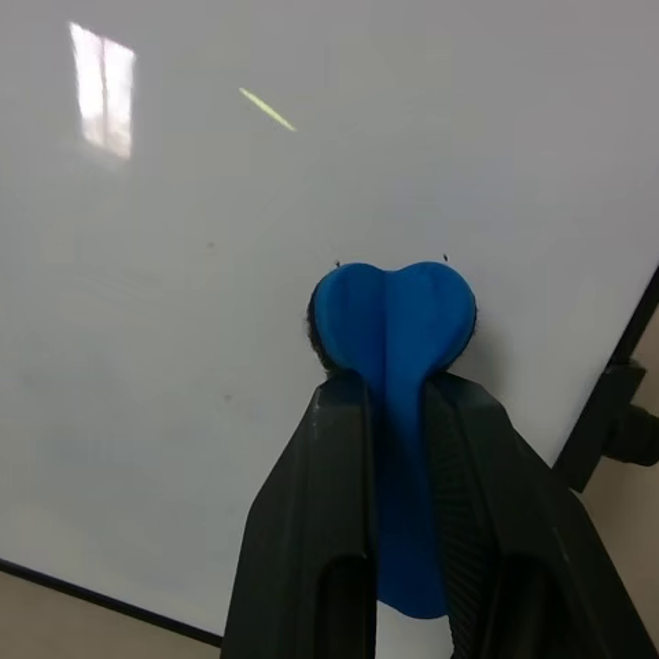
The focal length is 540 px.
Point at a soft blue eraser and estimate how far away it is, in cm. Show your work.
Location: (393, 321)
Opposite edges: (392, 271), (392, 607)
Span in the image = 607 − 271 = 336 px
Actual span ≈ 6.2 cm
Depth = focal length × actual span ÷ span in the image = 540 × 6.2 ÷ 336 = 10.0 cm
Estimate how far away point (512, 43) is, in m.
0.109
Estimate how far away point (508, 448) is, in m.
0.072
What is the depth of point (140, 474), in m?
0.144
